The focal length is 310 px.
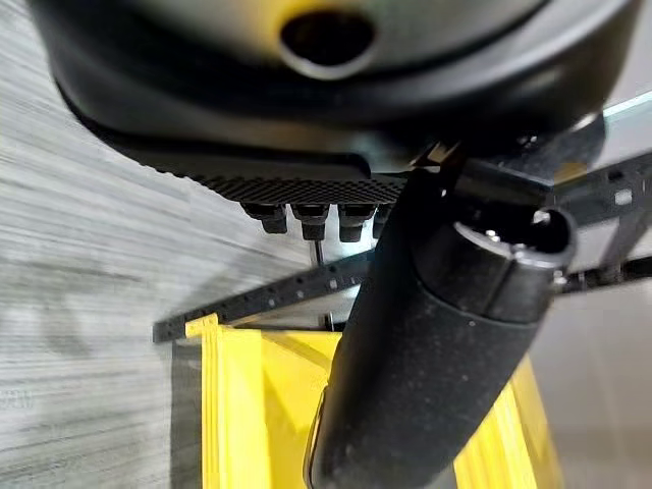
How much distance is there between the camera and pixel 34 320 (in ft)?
1.598

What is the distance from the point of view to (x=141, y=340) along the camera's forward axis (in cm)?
59.9

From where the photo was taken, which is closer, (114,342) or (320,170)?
(320,170)

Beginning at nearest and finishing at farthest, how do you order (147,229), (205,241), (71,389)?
(71,389) → (147,229) → (205,241)

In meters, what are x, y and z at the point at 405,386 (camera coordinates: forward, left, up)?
(0.083, -0.018, -0.035)

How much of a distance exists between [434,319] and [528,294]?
21mm

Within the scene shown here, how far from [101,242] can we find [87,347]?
0.195 meters

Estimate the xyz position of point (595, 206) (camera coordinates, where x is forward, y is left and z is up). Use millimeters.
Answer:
(293, -242, 48)

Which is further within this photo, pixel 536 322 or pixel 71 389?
pixel 71 389

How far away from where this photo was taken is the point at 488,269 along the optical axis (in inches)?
2.63

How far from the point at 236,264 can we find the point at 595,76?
2.760 ft

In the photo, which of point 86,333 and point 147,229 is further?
point 147,229

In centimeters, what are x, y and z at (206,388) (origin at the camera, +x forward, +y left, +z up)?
(51.7, 22.4, -22.0)

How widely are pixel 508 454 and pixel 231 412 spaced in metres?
0.407

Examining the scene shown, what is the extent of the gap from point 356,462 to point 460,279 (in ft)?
0.227

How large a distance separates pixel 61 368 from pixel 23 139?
406mm

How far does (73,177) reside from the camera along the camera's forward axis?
0.586 meters

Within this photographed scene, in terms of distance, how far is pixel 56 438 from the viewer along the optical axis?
46.9 centimetres

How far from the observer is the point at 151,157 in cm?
6.6

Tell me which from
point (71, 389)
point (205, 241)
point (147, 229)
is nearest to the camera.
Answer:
point (71, 389)

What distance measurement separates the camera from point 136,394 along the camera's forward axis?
568 mm

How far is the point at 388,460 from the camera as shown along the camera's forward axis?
94mm

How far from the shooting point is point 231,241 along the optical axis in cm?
83.5
